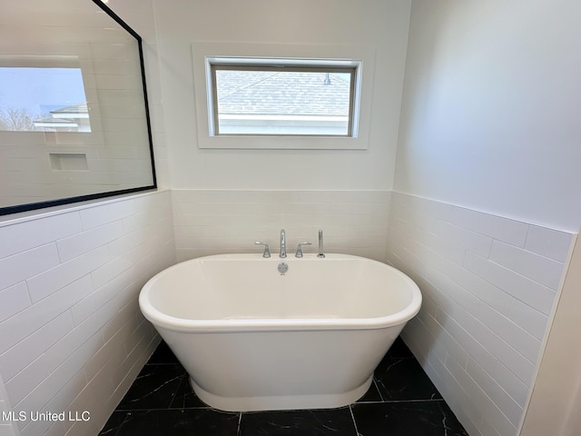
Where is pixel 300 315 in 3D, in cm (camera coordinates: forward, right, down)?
(178, 7, 73)

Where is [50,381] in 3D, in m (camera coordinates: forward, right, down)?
(0.90, -0.91, 0.62)

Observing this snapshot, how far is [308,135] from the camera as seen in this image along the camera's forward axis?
1.76 m

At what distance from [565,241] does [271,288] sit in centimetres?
150

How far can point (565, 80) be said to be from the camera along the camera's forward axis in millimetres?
761

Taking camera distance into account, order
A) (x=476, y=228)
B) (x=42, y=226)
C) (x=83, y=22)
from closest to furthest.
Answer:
(x=42, y=226)
(x=476, y=228)
(x=83, y=22)

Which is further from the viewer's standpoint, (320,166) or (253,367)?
(320,166)

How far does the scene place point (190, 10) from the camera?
157 cm

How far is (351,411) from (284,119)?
6.34 ft

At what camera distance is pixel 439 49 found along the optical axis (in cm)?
134

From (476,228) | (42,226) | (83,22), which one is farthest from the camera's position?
(83,22)

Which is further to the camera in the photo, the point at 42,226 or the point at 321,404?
the point at 321,404

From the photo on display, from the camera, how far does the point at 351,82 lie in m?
1.83

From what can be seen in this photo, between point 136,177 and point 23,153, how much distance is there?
593 millimetres

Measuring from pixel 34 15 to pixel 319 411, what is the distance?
2.69 metres

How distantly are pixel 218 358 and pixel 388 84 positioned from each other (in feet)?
6.64

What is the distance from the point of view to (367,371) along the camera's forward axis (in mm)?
1224

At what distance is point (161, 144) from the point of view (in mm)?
1740

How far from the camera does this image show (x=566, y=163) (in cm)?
76

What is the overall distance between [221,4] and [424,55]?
136 cm

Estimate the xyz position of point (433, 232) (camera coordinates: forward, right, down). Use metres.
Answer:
(1.39, 0.84, 0.08)

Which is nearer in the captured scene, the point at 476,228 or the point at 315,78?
the point at 476,228

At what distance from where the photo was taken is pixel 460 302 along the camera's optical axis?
1192mm
